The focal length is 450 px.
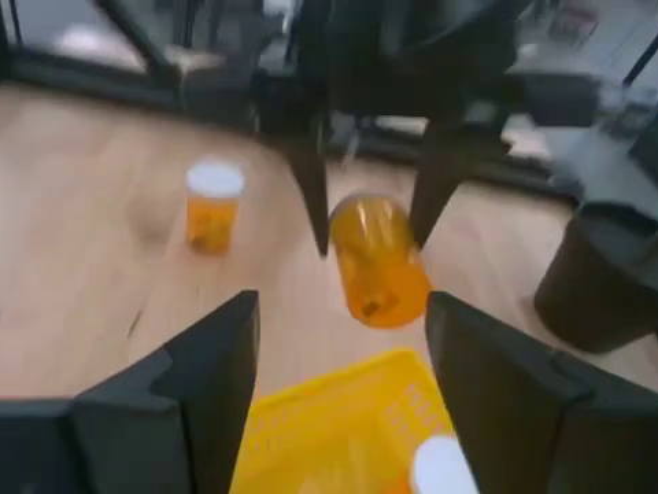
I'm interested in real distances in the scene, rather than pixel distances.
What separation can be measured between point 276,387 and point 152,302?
0.113 metres

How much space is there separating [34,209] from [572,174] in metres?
0.659

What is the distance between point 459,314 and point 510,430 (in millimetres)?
25

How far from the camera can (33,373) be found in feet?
0.874

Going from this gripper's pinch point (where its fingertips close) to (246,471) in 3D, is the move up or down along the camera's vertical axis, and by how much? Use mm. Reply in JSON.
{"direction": "down", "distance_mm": 113}

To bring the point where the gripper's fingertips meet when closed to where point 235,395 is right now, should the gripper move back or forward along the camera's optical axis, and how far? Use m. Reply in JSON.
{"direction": "back", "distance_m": 0.027}

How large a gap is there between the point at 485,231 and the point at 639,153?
3.372 m

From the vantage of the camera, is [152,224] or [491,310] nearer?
[152,224]

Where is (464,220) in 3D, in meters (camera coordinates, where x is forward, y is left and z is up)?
(0.525, -0.155, 0.031)

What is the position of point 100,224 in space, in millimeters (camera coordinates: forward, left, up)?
(370, 196, 20)

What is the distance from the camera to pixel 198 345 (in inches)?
2.97

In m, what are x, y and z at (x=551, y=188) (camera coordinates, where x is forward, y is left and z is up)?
(0.607, -0.295, 0.078)

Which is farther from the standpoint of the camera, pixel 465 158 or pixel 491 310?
pixel 491 310

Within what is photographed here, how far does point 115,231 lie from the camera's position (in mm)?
369

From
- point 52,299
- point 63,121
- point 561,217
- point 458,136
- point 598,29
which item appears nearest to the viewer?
point 458,136

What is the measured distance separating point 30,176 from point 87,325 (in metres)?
0.182

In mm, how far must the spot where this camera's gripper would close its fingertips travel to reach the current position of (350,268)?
112

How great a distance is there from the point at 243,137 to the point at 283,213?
0.140m

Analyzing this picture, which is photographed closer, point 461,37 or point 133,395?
point 133,395

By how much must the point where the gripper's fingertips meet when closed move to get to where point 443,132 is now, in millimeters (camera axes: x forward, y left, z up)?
(104, -50, 73)

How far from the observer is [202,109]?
19.6 cm

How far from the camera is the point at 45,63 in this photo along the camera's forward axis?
0.495 metres

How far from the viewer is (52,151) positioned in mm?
420

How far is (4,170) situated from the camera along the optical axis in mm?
384

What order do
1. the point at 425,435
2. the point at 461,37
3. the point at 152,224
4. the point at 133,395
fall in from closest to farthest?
the point at 133,395 < the point at 461,37 < the point at 425,435 < the point at 152,224

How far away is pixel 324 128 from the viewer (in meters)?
0.211

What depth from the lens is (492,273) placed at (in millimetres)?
465
